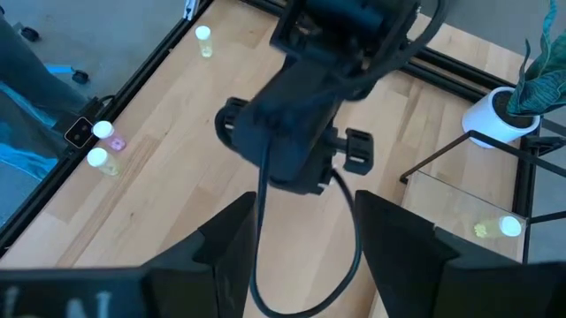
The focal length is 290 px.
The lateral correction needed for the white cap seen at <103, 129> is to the left.
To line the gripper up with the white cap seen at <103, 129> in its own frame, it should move 0.284 metres left and 0.058 metres down.
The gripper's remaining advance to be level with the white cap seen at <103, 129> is 0.321 metres.
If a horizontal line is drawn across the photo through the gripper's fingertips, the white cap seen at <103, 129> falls above it.
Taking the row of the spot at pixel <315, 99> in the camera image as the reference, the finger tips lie below it.
